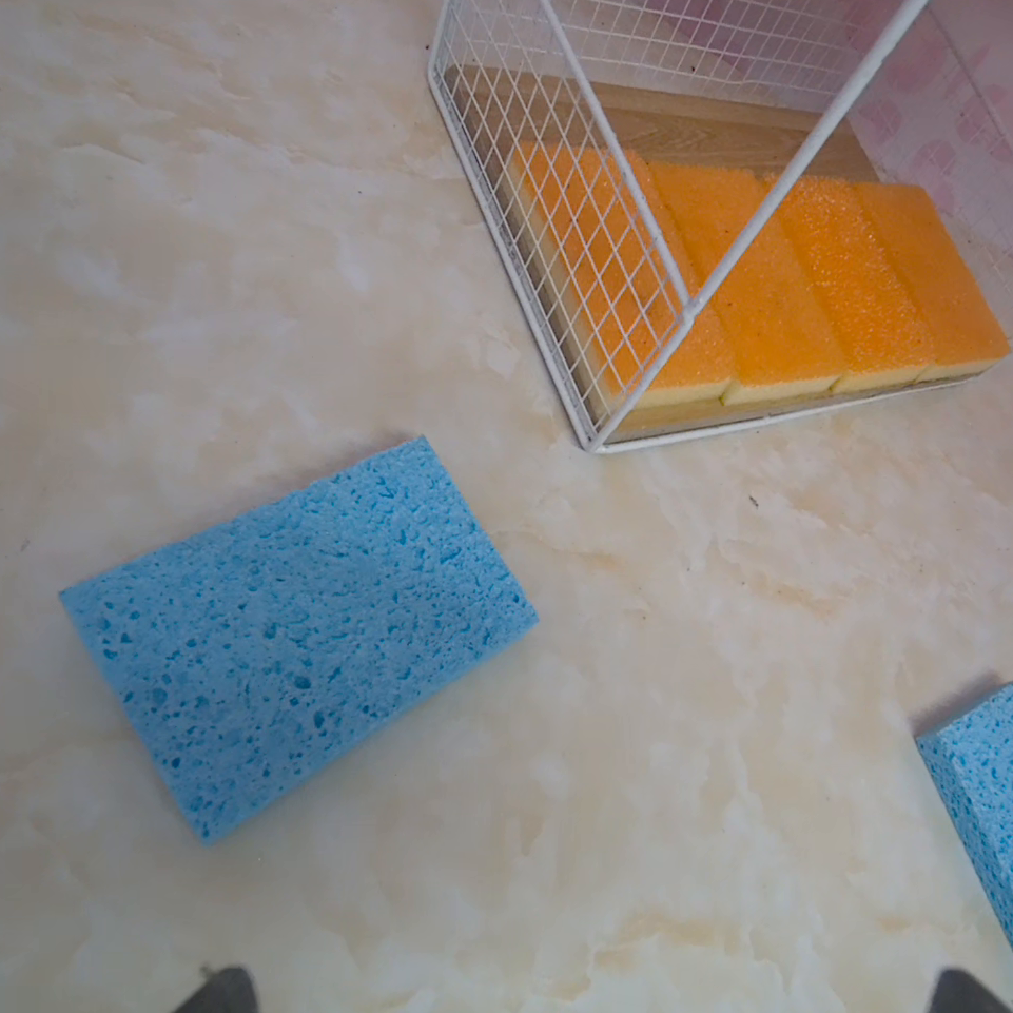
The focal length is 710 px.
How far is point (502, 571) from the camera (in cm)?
25.1
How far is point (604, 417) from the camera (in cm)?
29.0
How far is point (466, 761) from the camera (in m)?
0.239
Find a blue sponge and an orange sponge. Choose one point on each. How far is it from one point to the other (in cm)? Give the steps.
Blue sponge: pixel (265, 639), depth: about 21.0 cm
Orange sponge: pixel (903, 217), depth: about 41.9 cm
Difference in the image plane: about 36.0 cm
Depth difference = 41.9 - 21.0 = 20.9 cm
Total distance = sqrt(difference in the image plane^2 + depth difference^2) = sqrt(36.0^2 + 20.9^2) = 41.6 cm
